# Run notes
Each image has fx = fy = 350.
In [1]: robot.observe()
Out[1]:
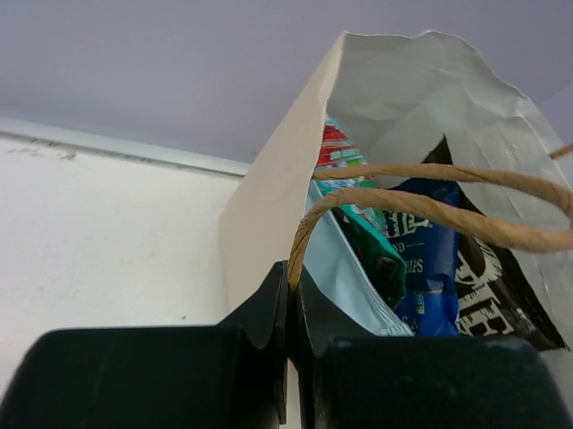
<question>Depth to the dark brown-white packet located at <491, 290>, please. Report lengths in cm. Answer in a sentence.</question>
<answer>The distance between the lens and the dark brown-white packet located at <491, 290> is 26.9 cm.</answer>
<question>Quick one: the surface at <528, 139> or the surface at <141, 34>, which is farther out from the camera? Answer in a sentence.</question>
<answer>Of the surface at <141, 34> and the surface at <528, 139>, the one farther from the camera is the surface at <141, 34>.</answer>
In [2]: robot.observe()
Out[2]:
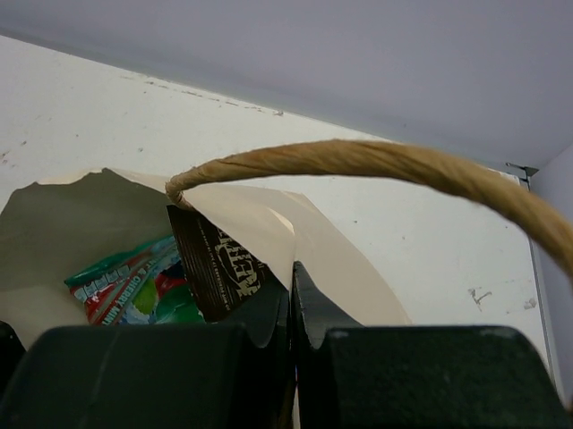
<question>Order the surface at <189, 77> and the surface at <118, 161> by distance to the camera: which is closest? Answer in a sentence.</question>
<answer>The surface at <189, 77> and the surface at <118, 161> differ in depth, and the closer of them is the surface at <118, 161>.</answer>
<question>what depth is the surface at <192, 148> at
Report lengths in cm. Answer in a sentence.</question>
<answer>By my estimate, the surface at <192, 148> is 55.3 cm from the camera.</answer>
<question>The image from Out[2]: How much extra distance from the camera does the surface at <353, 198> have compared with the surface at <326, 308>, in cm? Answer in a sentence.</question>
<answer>The extra depth of the surface at <353, 198> over the surface at <326, 308> is 46.0 cm.</answer>
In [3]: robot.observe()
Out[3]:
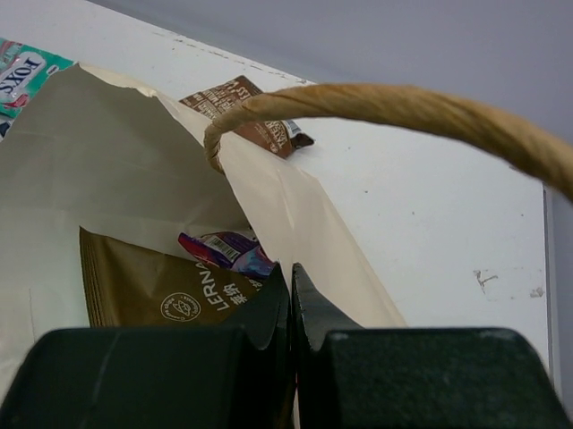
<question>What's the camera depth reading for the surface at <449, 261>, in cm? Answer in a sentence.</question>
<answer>The image puts the surface at <449, 261> at a depth of 49.6 cm.</answer>
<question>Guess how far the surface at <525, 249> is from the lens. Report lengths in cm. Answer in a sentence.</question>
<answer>The surface at <525, 249> appears at a camera distance of 52.7 cm.</answer>
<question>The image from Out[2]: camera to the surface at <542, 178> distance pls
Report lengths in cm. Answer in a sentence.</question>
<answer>By my estimate, the surface at <542, 178> is 65.1 cm from the camera.</answer>
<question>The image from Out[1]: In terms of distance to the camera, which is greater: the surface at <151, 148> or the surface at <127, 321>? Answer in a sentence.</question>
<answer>Of the surface at <151, 148> and the surface at <127, 321>, the more remote from the camera is the surface at <151, 148>.</answer>
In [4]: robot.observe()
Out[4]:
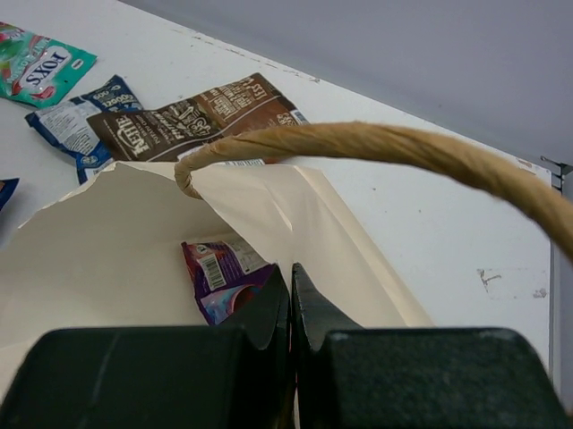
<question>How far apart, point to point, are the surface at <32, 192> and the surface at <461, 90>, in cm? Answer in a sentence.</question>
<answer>The straight-line distance between the surface at <32, 192> and the surface at <461, 90> is 67.4 cm.</answer>
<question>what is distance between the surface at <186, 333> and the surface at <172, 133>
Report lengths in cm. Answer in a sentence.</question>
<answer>A string stretched from the surface at <186, 333> to the surface at <172, 133> would measure 47.3 cm.</answer>
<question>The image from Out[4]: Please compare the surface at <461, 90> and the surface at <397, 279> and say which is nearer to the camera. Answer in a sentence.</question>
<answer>Of the surface at <397, 279> and the surface at <461, 90>, the one nearer the lens is the surface at <397, 279>.</answer>
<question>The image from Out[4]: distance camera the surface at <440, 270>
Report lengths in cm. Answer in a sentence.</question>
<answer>The camera depth at the surface at <440, 270> is 49.5 cm.</answer>
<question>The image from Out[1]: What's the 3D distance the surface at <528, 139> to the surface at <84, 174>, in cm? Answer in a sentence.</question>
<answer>The estimated distance from the surface at <84, 174> to the surface at <528, 139> is 45.8 cm.</answer>
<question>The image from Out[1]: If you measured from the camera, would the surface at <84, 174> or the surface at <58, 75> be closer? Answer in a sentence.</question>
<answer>Comparing how far the surface at <84, 174> and the surface at <58, 75> are from the camera, the nearer is the surface at <58, 75>.</answer>
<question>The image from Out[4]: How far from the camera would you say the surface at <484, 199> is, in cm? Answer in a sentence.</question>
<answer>Seen from the camera, the surface at <484, 199> lies at a depth of 56.6 cm.</answer>
